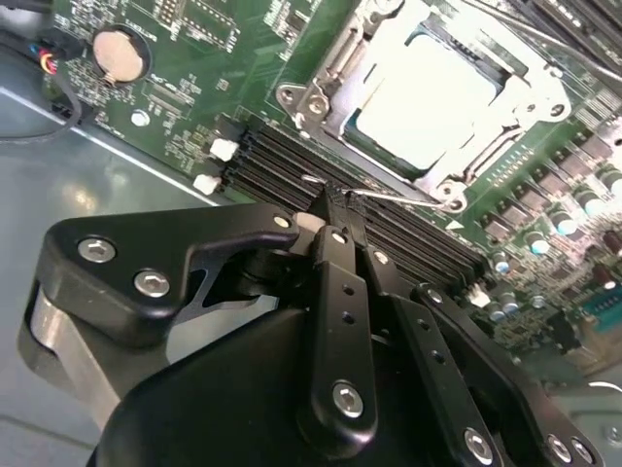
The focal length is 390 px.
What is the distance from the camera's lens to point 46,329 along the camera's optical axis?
72 mm

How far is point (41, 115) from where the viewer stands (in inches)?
6.64

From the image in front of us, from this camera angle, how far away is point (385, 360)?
0.283ft

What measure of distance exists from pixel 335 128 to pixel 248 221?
76 mm

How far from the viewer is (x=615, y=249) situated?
0.179 metres

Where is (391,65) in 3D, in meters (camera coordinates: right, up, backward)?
(0.031, 0.062, -0.143)

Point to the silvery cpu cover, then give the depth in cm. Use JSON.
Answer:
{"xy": [327, 102], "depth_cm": 15.6}

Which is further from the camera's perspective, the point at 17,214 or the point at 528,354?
the point at 528,354

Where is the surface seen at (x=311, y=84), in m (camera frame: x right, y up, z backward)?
(0.001, 0.059, -0.153)

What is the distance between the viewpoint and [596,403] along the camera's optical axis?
0.183 m

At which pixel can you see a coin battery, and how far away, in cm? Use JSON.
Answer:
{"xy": [120, 53], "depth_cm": 15.3}

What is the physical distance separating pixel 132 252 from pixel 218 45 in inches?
4.36

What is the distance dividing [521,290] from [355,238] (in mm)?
135

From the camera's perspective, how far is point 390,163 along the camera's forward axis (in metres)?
0.172

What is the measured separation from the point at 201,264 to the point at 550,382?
215 millimetres

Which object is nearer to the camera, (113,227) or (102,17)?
(113,227)

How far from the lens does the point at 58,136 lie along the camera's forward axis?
0.159m

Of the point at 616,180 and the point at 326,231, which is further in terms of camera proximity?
the point at 616,180

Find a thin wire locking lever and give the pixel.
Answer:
[398, 198]

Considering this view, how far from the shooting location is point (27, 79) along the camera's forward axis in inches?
6.91
